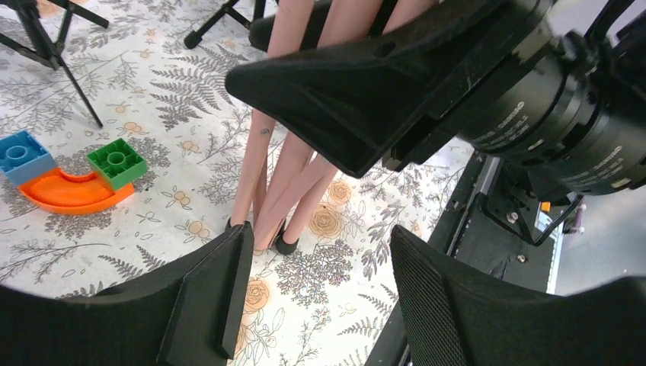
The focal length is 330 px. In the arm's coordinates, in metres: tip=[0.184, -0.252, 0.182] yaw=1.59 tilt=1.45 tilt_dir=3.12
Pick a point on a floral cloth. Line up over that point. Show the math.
Floral cloth: at (152, 92)
Spot straight below the gripper: (263, 309)
Offset right in the image ≈ -0.148 m
Offset up in the image ≈ 0.221 m
Image right, in the arm's axes = (cos(yaw), sin(yaw)) = (cos(1.59), sin(1.59)) = (-0.019, 1.000)
Image up, in the arm's axes = (-sin(yaw), cos(yaw)) = (-1.000, -0.019)
Move = offset right × image right + offset up × image up = -0.148 × (-0.019, 1.000) + 0.221 × (-1.000, -0.019) = (-0.218, -0.152) m
New position = tip + move = (0.184, -0.252) + (-0.218, -0.152) = (-0.034, -0.404) m
Distance to move = √((-0.218)² + (-0.152)²) = 0.266 m
Already lined up (within 0.02 m)? 0.266 ≥ 0.02, so no
